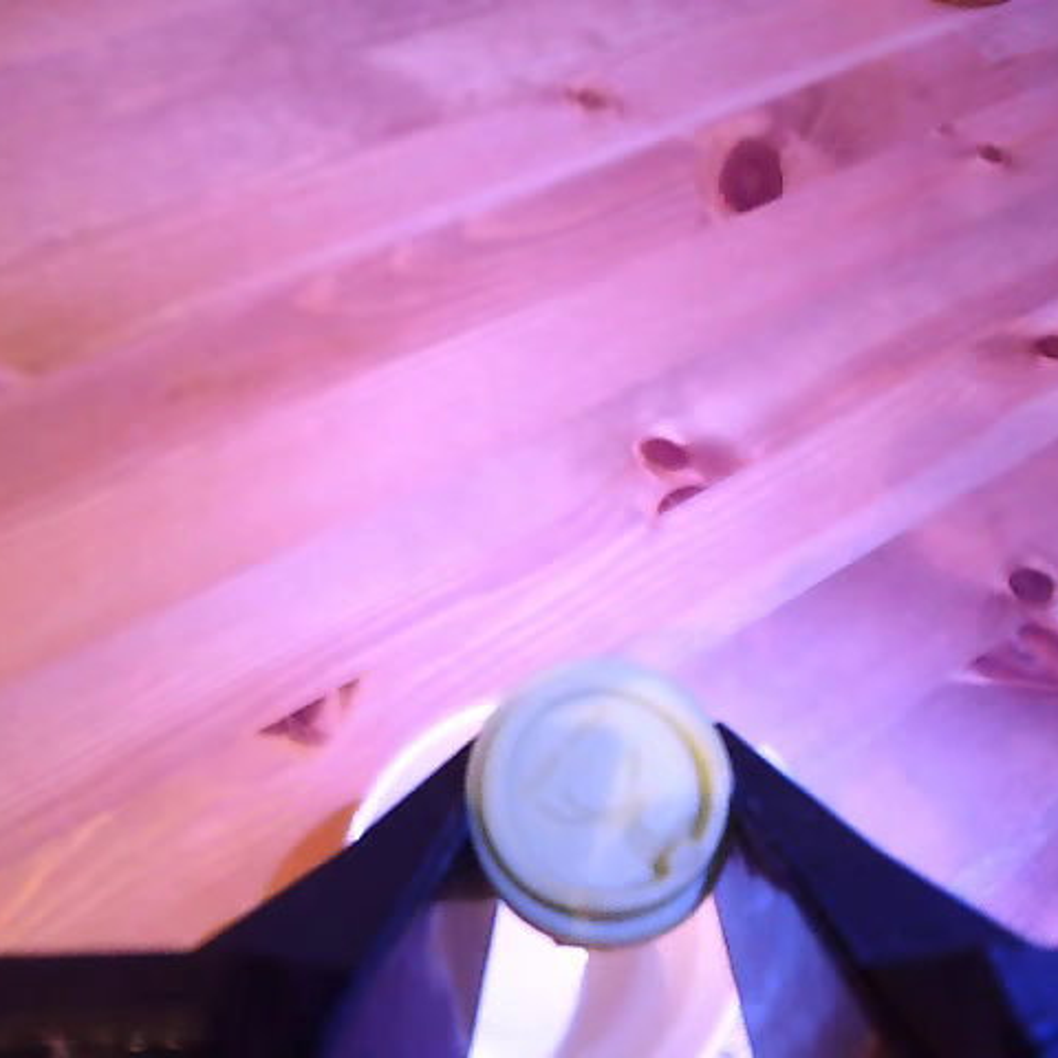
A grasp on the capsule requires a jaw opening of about 0.027 m.
